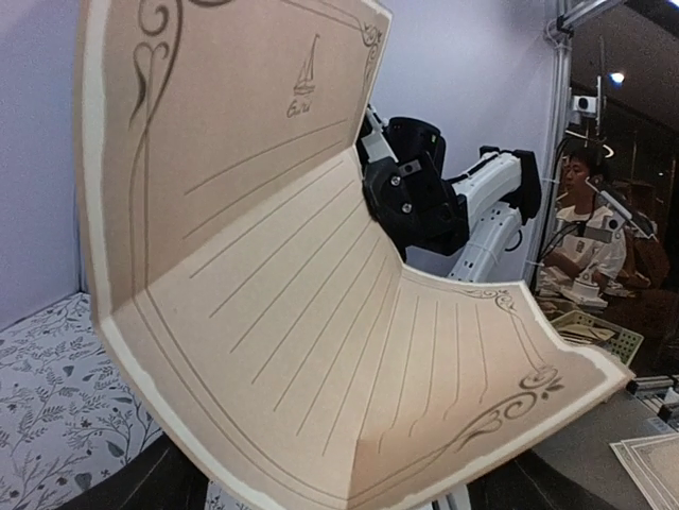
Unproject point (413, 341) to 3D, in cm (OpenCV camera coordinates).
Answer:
(3.5, 4.1, 15.8)

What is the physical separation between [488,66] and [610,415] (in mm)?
716

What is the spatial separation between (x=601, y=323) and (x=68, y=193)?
130.7cm

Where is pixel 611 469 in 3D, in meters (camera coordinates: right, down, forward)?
(0.380, 0.302, 0.335)

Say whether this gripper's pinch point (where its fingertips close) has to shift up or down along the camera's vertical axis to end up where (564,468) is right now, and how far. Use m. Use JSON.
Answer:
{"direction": "down", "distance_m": 0.236}

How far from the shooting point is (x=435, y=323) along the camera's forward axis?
171mm

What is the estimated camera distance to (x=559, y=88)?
2.073 feet

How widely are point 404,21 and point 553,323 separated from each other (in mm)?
716

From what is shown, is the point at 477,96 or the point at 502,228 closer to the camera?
the point at 502,228

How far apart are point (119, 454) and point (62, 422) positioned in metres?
0.095

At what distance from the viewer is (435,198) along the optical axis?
10.52 inches

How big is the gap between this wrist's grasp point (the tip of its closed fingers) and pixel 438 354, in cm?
6.8

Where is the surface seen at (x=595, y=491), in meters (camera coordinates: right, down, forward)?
(0.324, 0.301, 0.302)

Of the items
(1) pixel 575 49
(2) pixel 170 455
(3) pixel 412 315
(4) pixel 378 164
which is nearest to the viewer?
(2) pixel 170 455

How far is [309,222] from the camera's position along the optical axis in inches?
5.40

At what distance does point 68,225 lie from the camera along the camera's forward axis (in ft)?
2.184

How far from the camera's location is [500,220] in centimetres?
49.9

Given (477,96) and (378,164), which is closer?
(378,164)

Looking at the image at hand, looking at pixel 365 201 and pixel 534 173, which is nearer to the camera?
pixel 365 201

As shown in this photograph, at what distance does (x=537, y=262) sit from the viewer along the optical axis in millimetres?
703

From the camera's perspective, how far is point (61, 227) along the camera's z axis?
0.638 m

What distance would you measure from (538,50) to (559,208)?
0.356 metres

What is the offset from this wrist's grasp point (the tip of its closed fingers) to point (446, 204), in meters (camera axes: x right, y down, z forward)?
(0.081, -0.086, 0.167)

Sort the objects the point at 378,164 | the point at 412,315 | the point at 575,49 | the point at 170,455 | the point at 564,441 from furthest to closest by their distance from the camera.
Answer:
the point at 575,49
the point at 564,441
the point at 378,164
the point at 412,315
the point at 170,455

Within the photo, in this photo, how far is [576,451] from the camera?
384mm

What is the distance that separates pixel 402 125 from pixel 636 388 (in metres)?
0.703

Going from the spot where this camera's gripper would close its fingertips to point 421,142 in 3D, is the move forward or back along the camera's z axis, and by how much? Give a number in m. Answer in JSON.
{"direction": "forward", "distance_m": 0.246}
